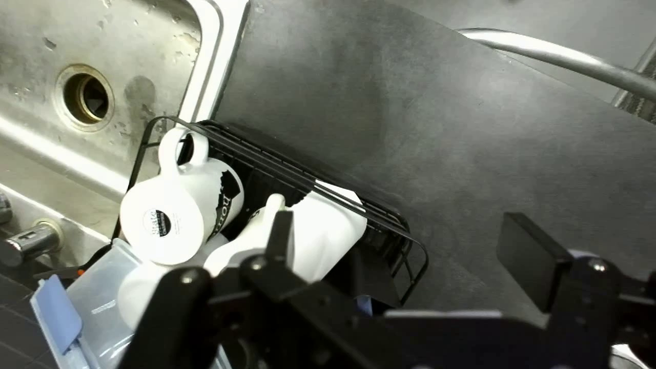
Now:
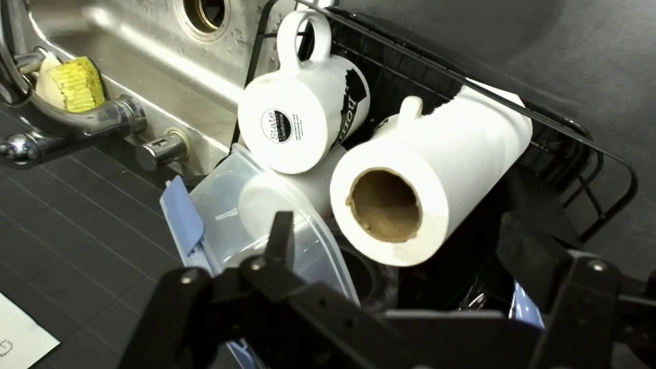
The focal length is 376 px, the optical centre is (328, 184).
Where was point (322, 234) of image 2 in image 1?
hidden
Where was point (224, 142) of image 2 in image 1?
[103, 232]
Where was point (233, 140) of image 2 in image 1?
[115, 233]
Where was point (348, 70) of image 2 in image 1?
[223, 172]
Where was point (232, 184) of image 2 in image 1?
[111, 276]
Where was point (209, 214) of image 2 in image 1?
[86, 308]
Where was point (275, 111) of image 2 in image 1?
[157, 211]
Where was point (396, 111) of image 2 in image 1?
[264, 205]
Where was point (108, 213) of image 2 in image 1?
out of view
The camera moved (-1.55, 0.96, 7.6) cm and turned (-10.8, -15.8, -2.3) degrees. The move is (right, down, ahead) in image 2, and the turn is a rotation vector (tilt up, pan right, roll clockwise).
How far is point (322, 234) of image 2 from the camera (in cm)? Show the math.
In image 1: hidden, so can't triangulate
Depth ≈ 24.9 cm
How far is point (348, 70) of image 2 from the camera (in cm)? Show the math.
In image 1: (223, 172)
Lens distortion: small
Without the rotation = (223, 172) rotated by (10.8, 15.8, 2.3) degrees = (330, 99)
Disparity in y = 99 - 70 = 29 px
Pixels from centre = 99 - 184 = -85 px
Depth = (focal length × move down - pixels from centre × move ahead) / disparity = (376 × 0.96 - (-85) × 7.6) / 29 = (360.96 - (-646)) / 29 = 1006.96 / 29 = 34.7 cm
